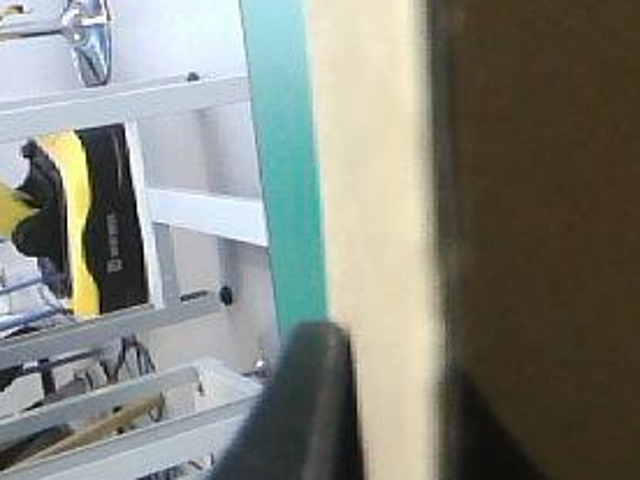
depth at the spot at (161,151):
2.837 m
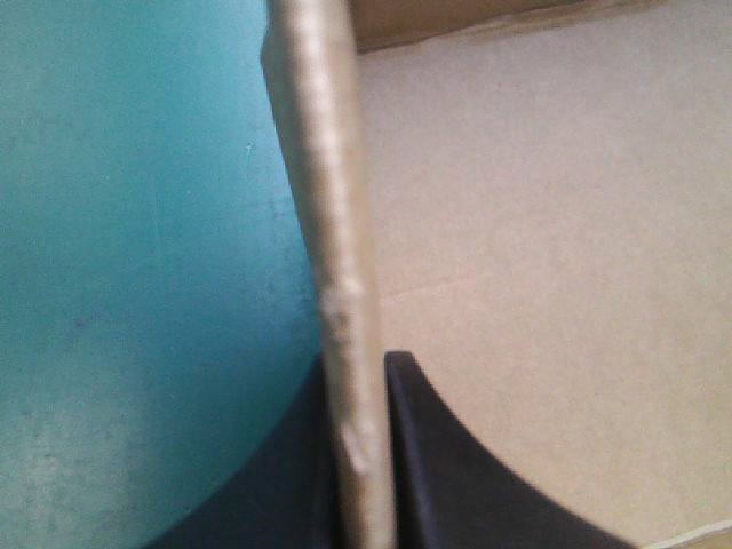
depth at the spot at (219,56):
0.256 m
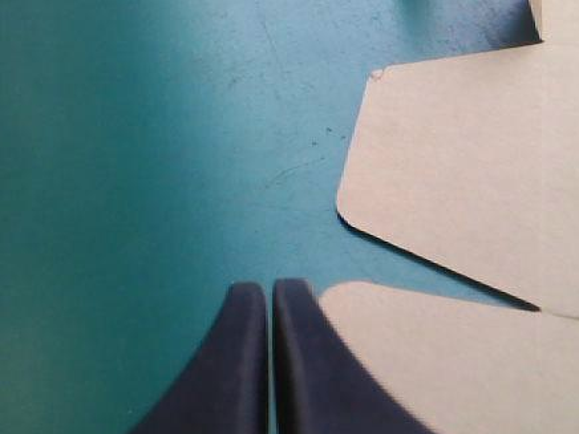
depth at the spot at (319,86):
0.406 m
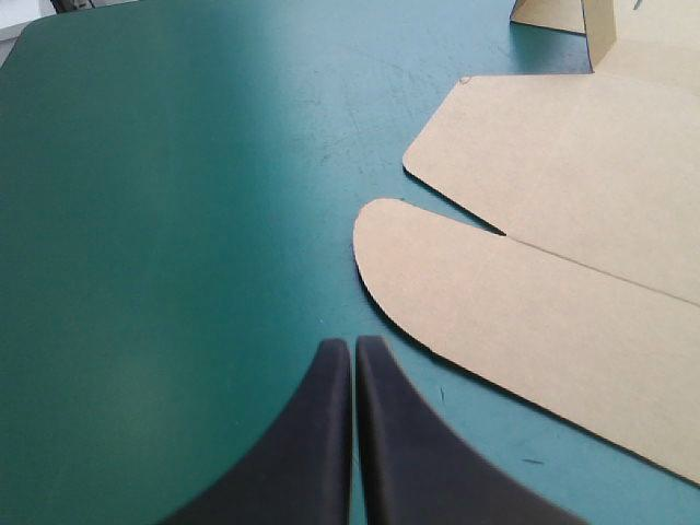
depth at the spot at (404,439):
0.077 m
